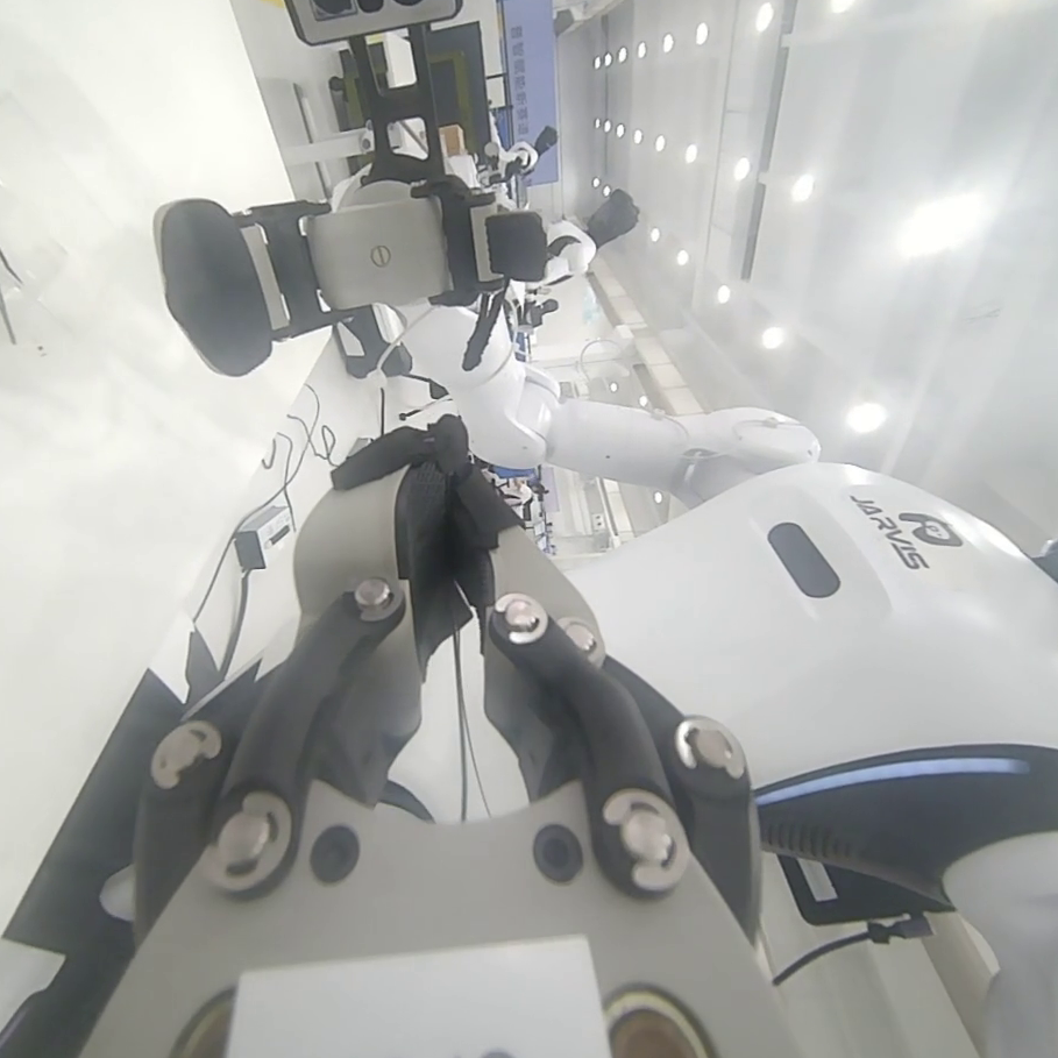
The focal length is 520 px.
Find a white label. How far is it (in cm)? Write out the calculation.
Location: (496, 1023)
Edges: (233, 1019), (602, 1019)
Apparent size = 602 - 233 = 369 px
True size: about 3.2 cm
Distance = focal length * true size / apparent size = 520 * 3.2 / 369 = 4.5 cm
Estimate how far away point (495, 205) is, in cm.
19.7
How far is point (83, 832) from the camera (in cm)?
57.9
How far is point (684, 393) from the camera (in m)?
5.633
